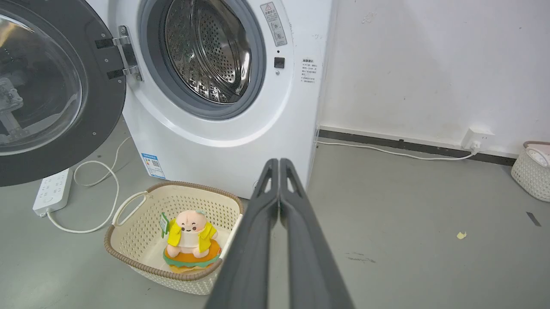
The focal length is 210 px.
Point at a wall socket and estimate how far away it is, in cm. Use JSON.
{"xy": [478, 134], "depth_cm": 87.9}
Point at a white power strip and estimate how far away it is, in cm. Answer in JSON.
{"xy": [52, 196], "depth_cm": 73.1}
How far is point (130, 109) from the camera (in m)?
0.647
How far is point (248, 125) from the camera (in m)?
0.573
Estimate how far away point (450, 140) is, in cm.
95.9
